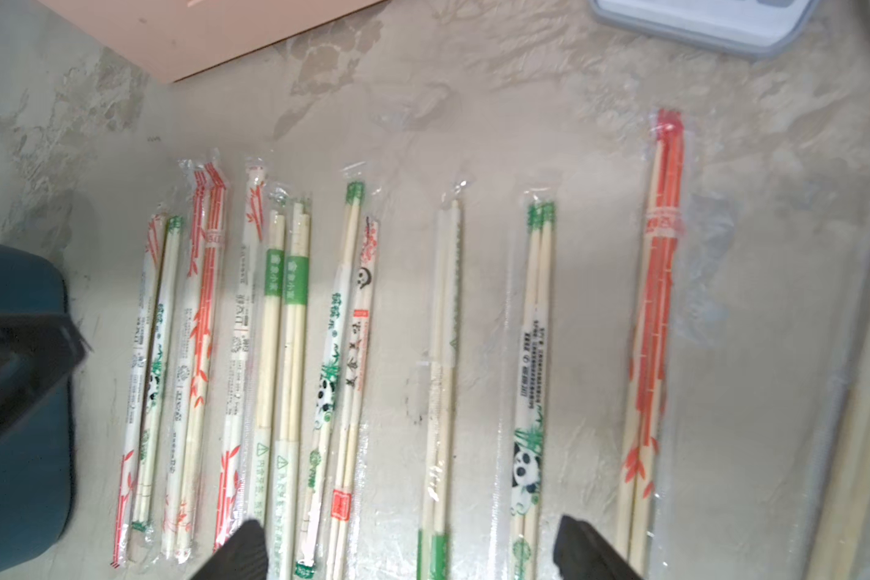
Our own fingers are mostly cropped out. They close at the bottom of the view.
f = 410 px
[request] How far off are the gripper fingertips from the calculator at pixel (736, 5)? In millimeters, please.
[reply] 220
